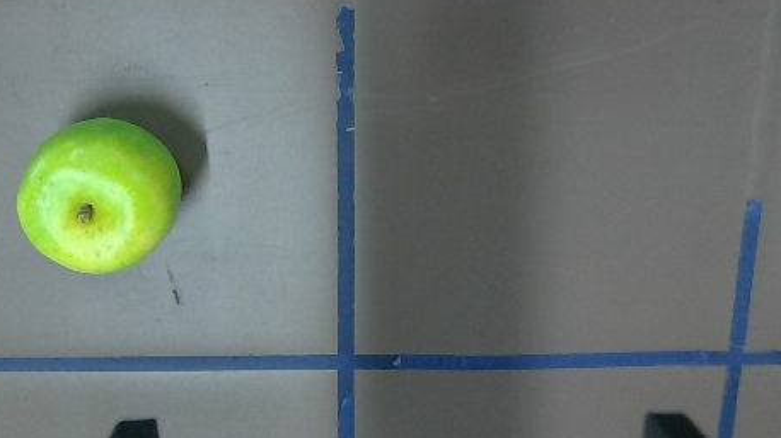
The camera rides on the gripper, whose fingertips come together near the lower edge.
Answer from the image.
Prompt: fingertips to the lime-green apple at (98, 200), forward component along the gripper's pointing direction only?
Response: 0.237 m

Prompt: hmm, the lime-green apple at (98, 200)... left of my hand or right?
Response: left

